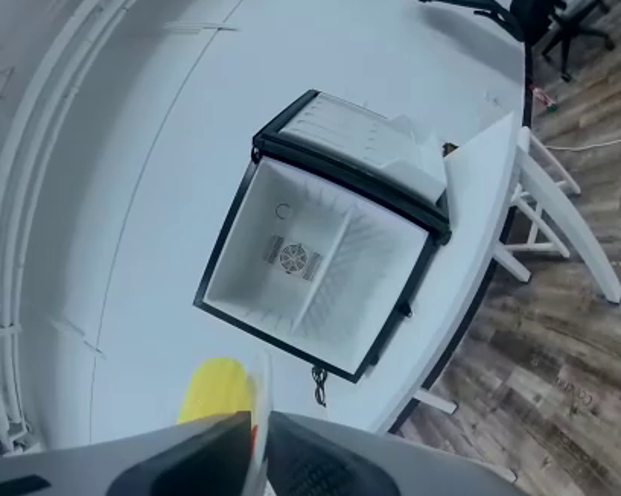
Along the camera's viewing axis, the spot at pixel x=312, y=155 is 49.1 centimeters out.
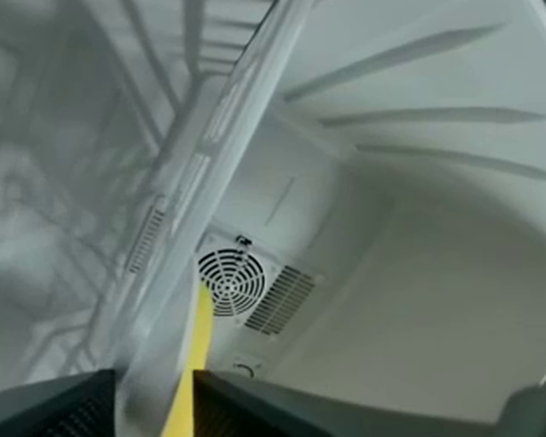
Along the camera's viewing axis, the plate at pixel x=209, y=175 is 7.1 centimeters out.
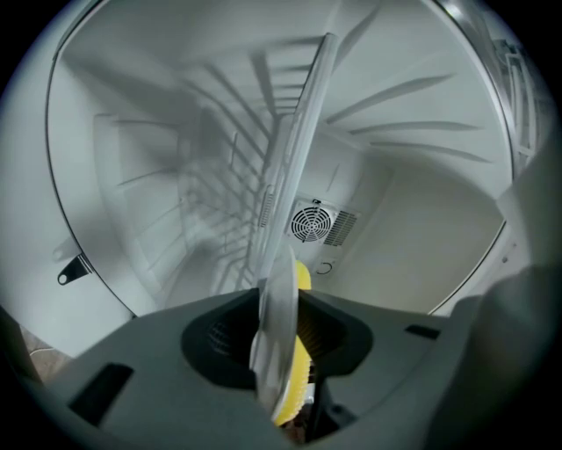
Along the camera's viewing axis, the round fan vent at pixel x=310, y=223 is 25.9 centimeters out.
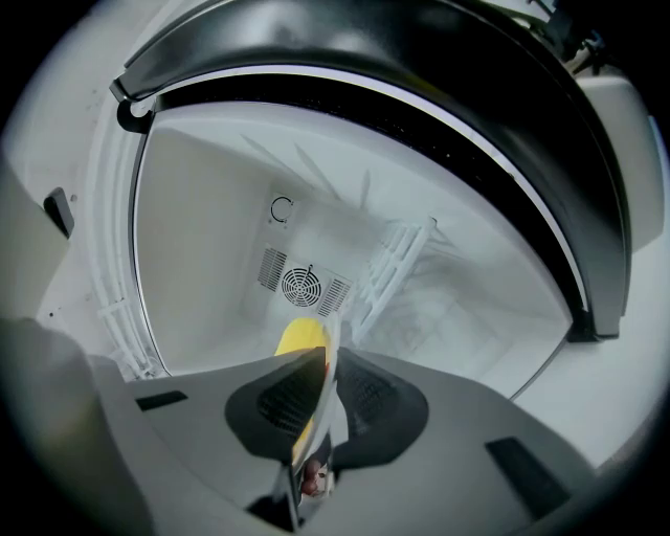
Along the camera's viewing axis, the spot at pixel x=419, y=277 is 26.8 centimeters out.
